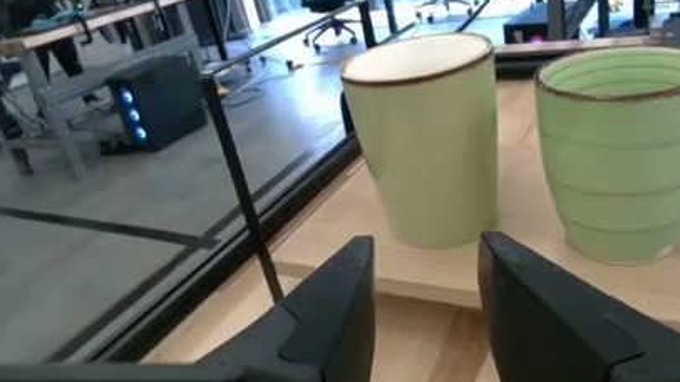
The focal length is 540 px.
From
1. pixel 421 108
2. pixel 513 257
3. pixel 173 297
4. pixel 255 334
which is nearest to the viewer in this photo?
pixel 255 334

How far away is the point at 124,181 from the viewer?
317.4 centimetres

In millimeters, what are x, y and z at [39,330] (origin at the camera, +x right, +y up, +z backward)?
(-1076, -499, -2034)

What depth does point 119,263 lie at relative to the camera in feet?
7.698

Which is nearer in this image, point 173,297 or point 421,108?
point 421,108

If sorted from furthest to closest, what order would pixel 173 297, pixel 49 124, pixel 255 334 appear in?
pixel 49 124
pixel 173 297
pixel 255 334

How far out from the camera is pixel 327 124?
320.0cm

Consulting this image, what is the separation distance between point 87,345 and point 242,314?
170.8 cm

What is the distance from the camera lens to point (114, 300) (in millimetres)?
2090

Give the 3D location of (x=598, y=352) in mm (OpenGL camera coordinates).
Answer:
(29, -18, -60)

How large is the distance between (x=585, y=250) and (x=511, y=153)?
0.508 feet

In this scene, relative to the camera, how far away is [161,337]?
0.398 metres

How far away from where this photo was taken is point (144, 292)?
6.920ft

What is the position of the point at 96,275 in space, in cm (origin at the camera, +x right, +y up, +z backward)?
(-98.9, -34.1, -228.8)

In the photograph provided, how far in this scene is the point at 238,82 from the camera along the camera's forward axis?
423.8 cm

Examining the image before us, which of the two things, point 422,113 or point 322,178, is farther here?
point 322,178

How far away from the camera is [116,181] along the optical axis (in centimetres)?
320.1

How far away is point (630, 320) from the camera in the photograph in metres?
0.067

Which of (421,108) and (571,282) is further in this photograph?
(421,108)

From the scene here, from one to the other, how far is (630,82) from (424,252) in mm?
158

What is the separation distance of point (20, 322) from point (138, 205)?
857 mm

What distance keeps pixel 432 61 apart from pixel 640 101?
11.6 centimetres

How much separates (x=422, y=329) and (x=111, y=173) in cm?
331.6
